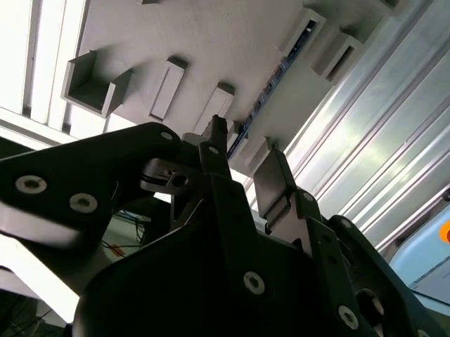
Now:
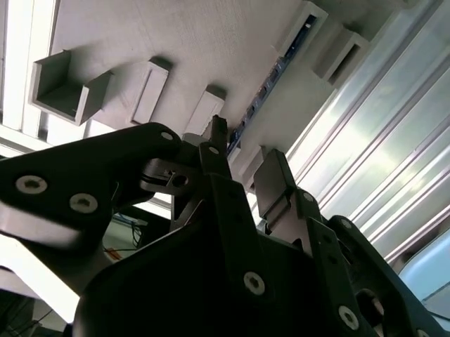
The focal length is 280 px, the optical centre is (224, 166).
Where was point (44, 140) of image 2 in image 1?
[67, 133]
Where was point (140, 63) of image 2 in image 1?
[159, 62]
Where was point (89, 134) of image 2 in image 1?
[108, 128]
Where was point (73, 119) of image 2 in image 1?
[100, 112]
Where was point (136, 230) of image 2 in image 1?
[140, 227]
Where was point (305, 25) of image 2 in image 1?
[306, 29]
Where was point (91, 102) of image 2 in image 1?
[115, 97]
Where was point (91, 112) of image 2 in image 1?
[114, 106]
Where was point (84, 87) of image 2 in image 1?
[111, 83]
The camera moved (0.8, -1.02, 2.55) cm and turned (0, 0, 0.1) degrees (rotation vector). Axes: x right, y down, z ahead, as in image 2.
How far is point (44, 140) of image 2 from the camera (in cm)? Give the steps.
Match in image 1: (67, 133)
Lens distortion: small
Without the rotation = (67, 133) rotated by (0, 0, -0.1) degrees = (67, 133)
Disparity in x = 67 - 44 = 23 px
Pixels from centre = 67 - 224 = -157 px
Depth = (focal length * move right - pixels from centre * move ahead) / disparity = (280 * 0.8 - (-157) * 2.55) / 23 = (224 - (-400.35)) / 23 = 624.35 / 23 = 27.1 cm
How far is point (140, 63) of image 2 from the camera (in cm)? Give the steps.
Match in image 1: (159, 62)
Lens distortion: small
Without the rotation = (159, 62) rotated by (0, 0, -0.1) degrees = (159, 62)
Disparity in x = 159 - 140 = 19 px
Pixels from centre = 159 - 224 = -65 px
Depth = (focal length * move right - pixels from centre * move ahead) / disparity = (280 * 0.8 - (-65) * 2.55) / 19 = (224 - (-165.75)) / 19 = 389.75 / 19 = 20.5 cm
